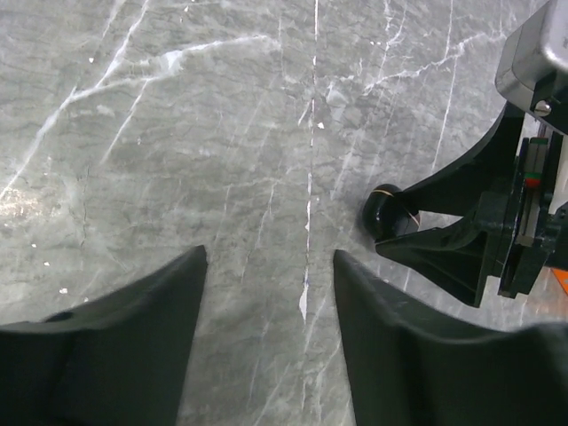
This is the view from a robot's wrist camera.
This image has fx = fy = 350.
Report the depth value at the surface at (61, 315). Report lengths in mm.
77
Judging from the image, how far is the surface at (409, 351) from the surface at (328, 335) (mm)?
208
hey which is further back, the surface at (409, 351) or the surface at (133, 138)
surface at (133, 138)
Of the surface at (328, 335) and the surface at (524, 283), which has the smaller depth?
surface at (524, 283)
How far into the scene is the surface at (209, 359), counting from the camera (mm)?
206
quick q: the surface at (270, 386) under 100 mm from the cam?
No.
